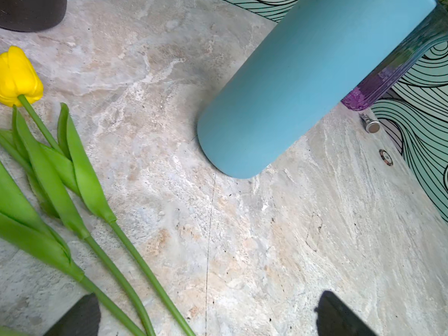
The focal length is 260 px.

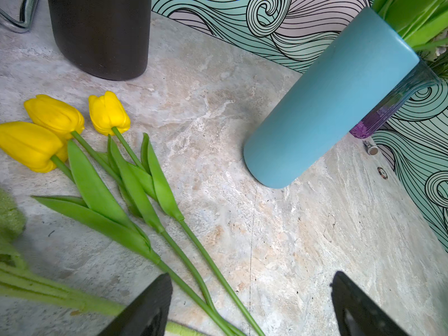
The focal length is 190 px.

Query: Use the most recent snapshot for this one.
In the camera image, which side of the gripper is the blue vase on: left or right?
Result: right
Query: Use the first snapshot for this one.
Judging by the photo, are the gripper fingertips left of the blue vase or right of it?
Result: left
